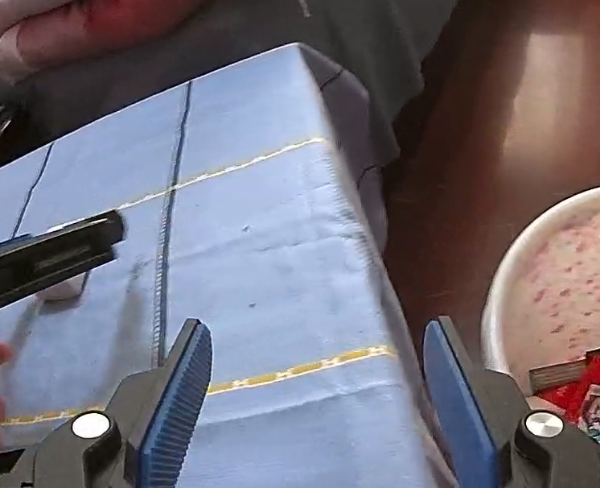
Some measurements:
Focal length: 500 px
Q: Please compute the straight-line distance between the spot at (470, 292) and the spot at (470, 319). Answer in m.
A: ~0.051 m
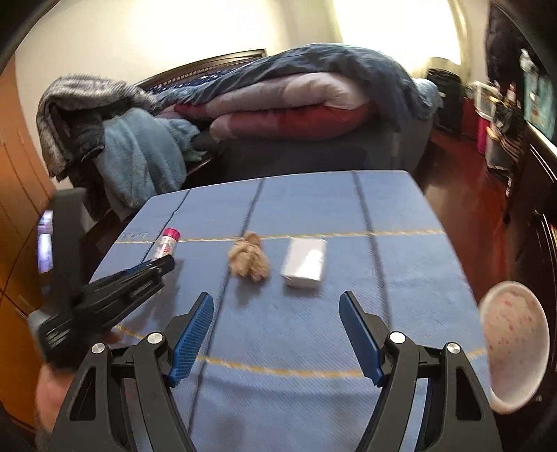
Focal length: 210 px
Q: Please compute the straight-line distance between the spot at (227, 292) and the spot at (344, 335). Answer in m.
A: ~0.128 m
